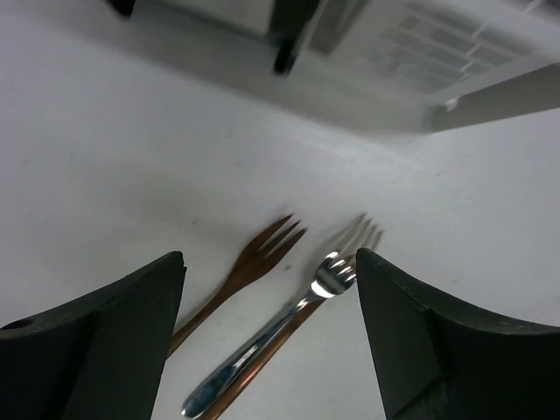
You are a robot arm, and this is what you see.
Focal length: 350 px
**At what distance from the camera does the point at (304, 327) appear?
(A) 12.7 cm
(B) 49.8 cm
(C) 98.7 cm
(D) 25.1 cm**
(D) 25.1 cm

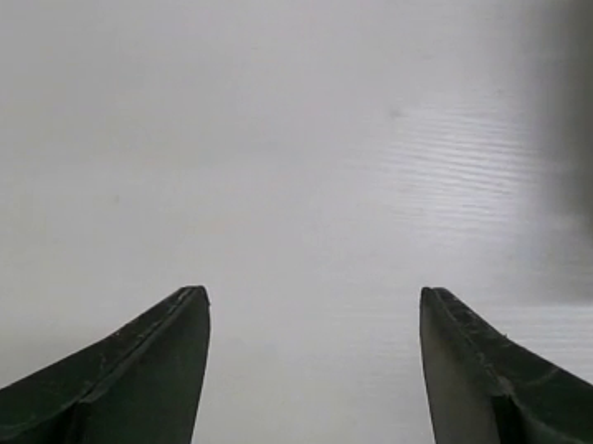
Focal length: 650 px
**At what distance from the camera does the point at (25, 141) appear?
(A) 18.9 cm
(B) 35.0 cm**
(B) 35.0 cm

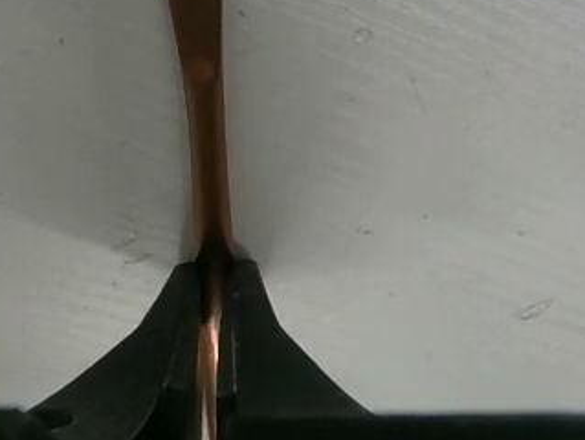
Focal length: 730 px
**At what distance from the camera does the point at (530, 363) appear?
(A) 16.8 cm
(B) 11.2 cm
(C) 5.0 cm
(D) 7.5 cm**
(A) 16.8 cm

